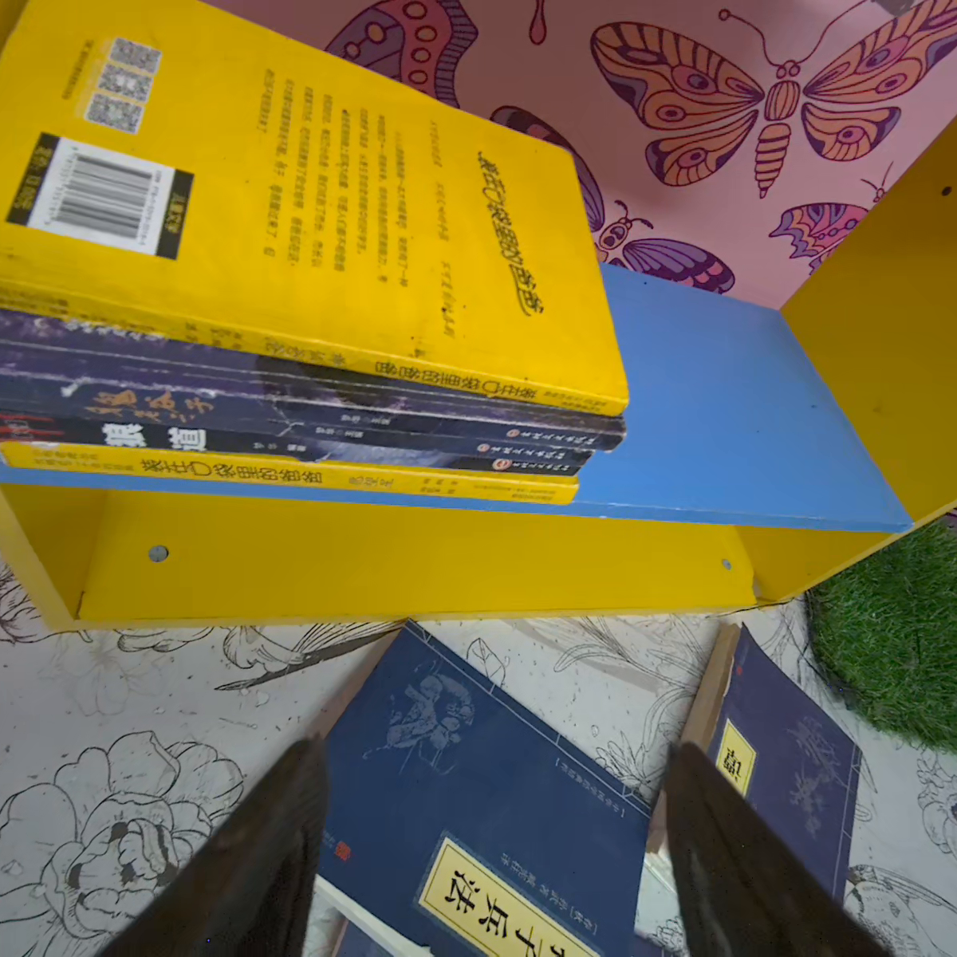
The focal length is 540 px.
jaw alignment to the yellow book at (273,208) (cm):
left by 7.3, then up by 8.0
